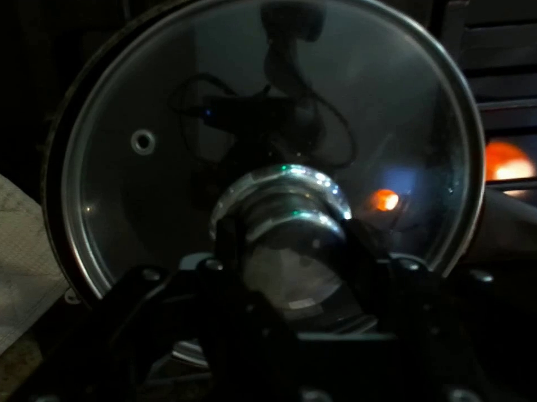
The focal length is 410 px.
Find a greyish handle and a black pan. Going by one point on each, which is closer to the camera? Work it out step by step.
Greyish handle: pixel (522, 220), depth ≈ 20.4 cm
Black pan: pixel (53, 173), depth ≈ 17.6 cm
Comparison: 17.6 < 20.4
Closer: black pan
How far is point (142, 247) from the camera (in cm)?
19.4
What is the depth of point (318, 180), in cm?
16.7
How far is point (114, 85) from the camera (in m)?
0.164
